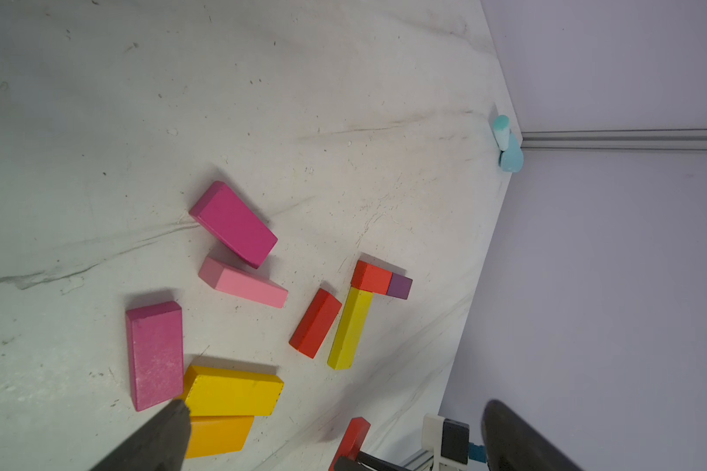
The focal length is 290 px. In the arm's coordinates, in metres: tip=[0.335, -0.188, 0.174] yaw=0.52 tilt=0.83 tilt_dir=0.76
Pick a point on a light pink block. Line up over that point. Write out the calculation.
Light pink block: at (222, 276)
Going straight down, the gripper lands at: (171, 282)
Offset right in the image ~ 0.021 m
Offset up in the image ~ 0.005 m
Image right, in the arm's axes = (cos(yaw), sin(yaw)) = (cos(0.52), sin(0.52)) = (0.868, 0.497)
Image up, in the arm's axes = (-sin(yaw), cos(yaw)) = (-0.497, 0.868)
Move = offset right * image right + offset up * image up = 0.021 * (0.868, 0.497) + 0.005 * (-0.497, 0.868) = (0.016, 0.015) m
Target = tip + move = (0.335, -0.188) + (0.016, 0.015) = (0.351, -0.173) m
Distance to move = sqrt(0.016**2 + 0.015**2) = 0.022 m
Lined up before the move (within 0.02 m)? 0.022 >= 0.02, so no
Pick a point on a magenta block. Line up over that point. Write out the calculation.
Magenta block: at (152, 323)
Going straight down, the gripper lands at: (171, 282)
Offset right in the image ~ -0.018 m
Offset up in the image ~ -0.016 m
Image right, in the arm's axes = (cos(yaw), sin(yaw)) = (cos(0.52), sin(0.52)) = (0.868, 0.497)
Image up, in the arm's axes = (-sin(yaw), cos(yaw)) = (-0.497, 0.868)
Move = offset right * image right + offset up * image up = -0.018 * (0.868, 0.497) + (-0.016) * (-0.497, 0.868) = (-0.008, -0.023) m
Target = tip + move = (0.335, -0.188) + (-0.008, -0.023) = (0.327, -0.211) m
Distance to move = sqrt((-0.008)**2 + (-0.023)**2) = 0.024 m
Lined up before the move (within 0.02 m)? 0.024 >= 0.02, so no
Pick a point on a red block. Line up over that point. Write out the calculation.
Red block: at (315, 325)
Going straight down, the gripper lands at: (171, 282)
Offset right in the image ~ 0.115 m
Offset up in the image ~ -0.074 m
Image right, in the arm's axes = (cos(yaw), sin(yaw)) = (cos(0.52), sin(0.52)) = (0.868, 0.497)
Image up, in the arm's axes = (-sin(yaw), cos(yaw)) = (-0.497, 0.868)
Move = offset right * image right + offset up * image up = 0.115 * (0.868, 0.497) + (-0.074) * (-0.497, 0.868) = (0.137, -0.007) m
Target = tip + move = (0.335, -0.188) + (0.137, -0.007) = (0.472, -0.195) m
Distance to move = sqrt(0.137**2 + (-0.007)**2) = 0.137 m
Lined up before the move (within 0.02 m)? 0.137 >= 0.02, so no
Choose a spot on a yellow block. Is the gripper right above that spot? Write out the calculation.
Yellow block: at (359, 300)
Going straight down, the gripper lands at: (171, 282)
Offset right in the image ~ 0.182 m
Offset up in the image ~ -0.072 m
Image right, in the arm's axes = (cos(yaw), sin(yaw)) = (cos(0.52), sin(0.52)) = (0.868, 0.497)
Image up, in the arm's axes = (-sin(yaw), cos(yaw)) = (-0.497, 0.868)
Move = offset right * image right + offset up * image up = 0.182 * (0.868, 0.497) + (-0.072) * (-0.497, 0.868) = (0.194, 0.028) m
Target = tip + move = (0.335, -0.188) + (0.194, 0.028) = (0.529, -0.160) m
Distance to move = sqrt(0.194**2 + 0.028**2) = 0.196 m
Lined up (within 0.02 m)? 0.196 >= 0.02, so no
